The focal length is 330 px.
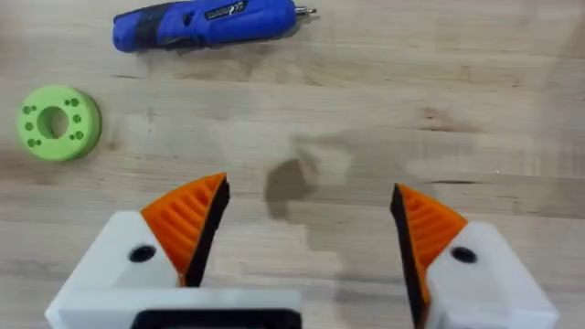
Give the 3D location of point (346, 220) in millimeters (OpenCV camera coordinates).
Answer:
(59, 71, 391)

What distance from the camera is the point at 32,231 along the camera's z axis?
0.407m

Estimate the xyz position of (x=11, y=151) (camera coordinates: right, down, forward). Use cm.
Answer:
(-35.0, -1.0, 41.0)

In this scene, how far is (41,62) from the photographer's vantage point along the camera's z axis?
41.0 cm

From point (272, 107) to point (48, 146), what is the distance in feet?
0.865

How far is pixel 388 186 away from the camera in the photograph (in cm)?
39.0

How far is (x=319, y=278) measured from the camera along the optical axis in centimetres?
39.1

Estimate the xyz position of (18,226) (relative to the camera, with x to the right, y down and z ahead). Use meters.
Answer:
(-0.339, 0.081, 0.408)

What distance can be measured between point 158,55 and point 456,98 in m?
0.357

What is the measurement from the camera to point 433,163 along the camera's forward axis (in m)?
0.388

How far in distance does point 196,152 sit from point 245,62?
122 mm

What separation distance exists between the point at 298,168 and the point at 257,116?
0.259 ft

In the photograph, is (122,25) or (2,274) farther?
(2,274)

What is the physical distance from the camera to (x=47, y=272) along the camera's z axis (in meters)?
0.406

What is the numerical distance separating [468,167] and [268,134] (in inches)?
9.27

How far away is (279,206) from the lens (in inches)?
15.54

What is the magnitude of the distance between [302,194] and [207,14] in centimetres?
22.4

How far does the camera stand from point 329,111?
0.394m

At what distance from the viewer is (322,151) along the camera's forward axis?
1.291ft
